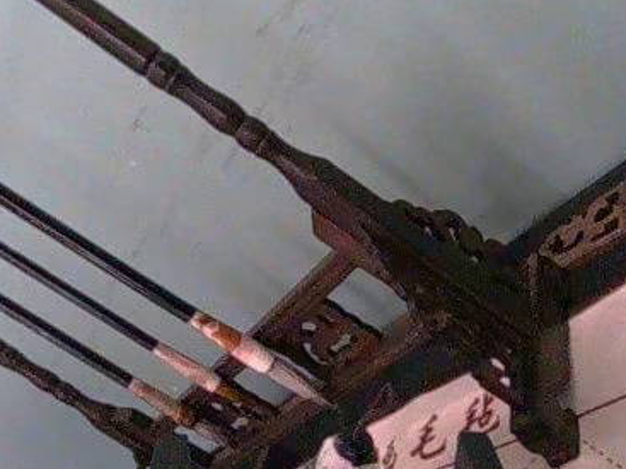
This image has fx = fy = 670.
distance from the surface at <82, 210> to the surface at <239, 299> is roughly 0.132 m
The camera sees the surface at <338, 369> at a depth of 0.326 m.
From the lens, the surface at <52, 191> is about 0.478 m away.
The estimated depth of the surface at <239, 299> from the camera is 0.506 m.
